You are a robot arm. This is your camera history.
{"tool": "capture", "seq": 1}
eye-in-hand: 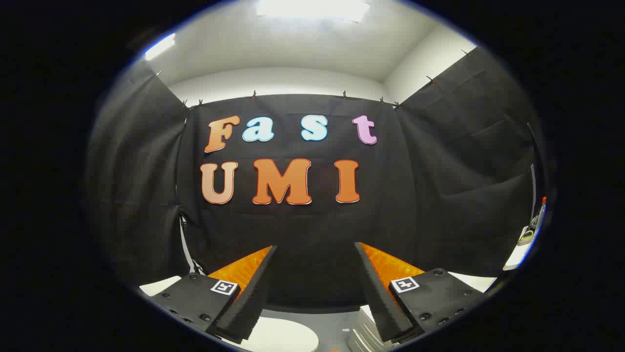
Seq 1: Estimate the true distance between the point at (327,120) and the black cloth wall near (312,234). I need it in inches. ~38.6 inches
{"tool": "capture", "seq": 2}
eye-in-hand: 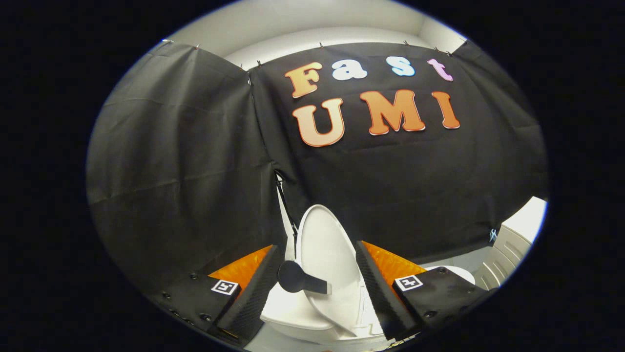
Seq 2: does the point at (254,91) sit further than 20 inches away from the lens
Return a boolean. true
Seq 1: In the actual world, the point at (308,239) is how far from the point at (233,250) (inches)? Around 23.5 inches, point to point.
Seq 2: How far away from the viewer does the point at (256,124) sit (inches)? About 42.0 inches from the camera.
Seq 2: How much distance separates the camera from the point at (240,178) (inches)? Depth: 36.9 inches.
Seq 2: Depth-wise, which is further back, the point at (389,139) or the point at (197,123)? The point at (389,139) is the more distant one.
